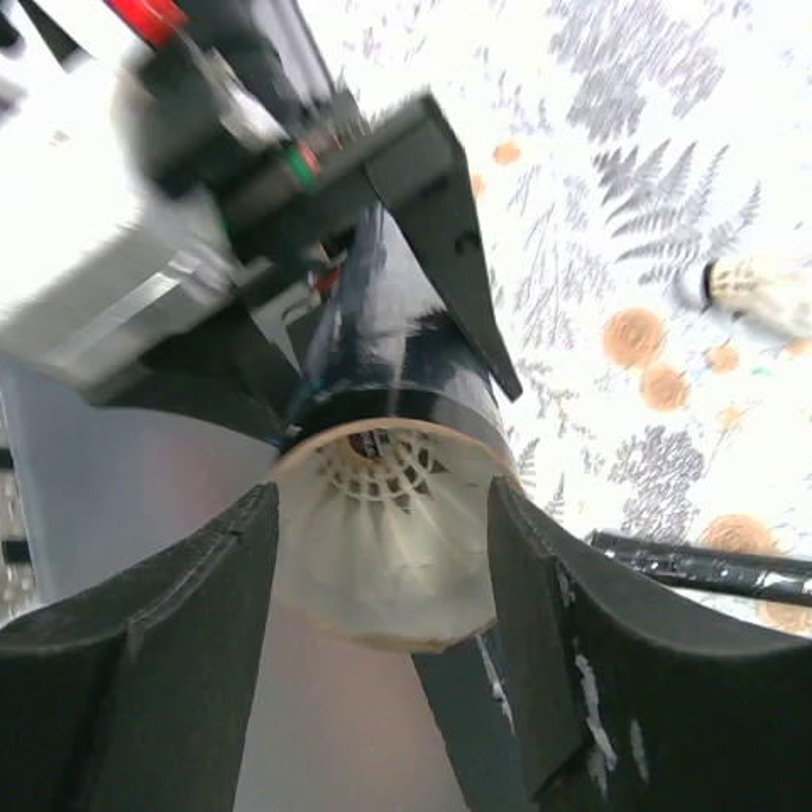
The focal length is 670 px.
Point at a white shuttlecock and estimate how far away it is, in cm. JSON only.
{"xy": [784, 291], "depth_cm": 36.2}
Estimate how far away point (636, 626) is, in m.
0.072
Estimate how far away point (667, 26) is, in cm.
46.2
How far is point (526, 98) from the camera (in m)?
0.504
